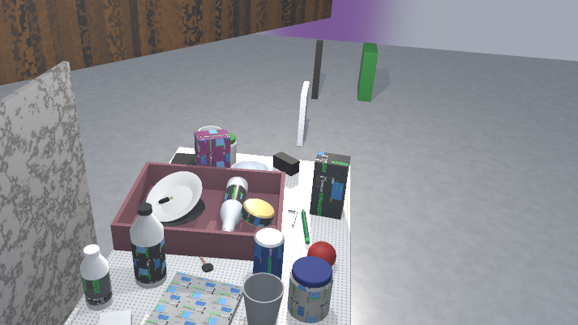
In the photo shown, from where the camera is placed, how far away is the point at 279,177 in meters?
1.41

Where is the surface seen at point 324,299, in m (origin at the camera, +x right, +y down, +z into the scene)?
(0.072, 0.276, 1.011)

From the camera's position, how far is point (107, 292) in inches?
40.17

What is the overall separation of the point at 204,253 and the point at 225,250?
0.05 m

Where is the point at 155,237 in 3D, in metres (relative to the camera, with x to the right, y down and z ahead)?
(-0.279, 0.157, 1.032)

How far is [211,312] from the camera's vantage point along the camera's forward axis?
1.02 m

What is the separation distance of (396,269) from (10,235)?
1632mm

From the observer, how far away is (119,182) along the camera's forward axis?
2.81 metres

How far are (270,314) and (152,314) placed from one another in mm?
241

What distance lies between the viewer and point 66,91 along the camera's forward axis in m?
1.56

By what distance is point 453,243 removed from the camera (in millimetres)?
2537

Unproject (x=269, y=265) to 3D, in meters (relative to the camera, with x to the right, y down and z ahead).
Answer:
(-0.042, 0.223, 1.082)

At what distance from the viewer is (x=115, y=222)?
1.16 meters

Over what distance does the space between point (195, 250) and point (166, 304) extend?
17.8 centimetres

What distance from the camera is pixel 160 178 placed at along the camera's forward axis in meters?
1.43

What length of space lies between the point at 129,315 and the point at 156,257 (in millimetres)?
129

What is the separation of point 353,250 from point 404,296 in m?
0.34

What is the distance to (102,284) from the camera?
3.279 ft
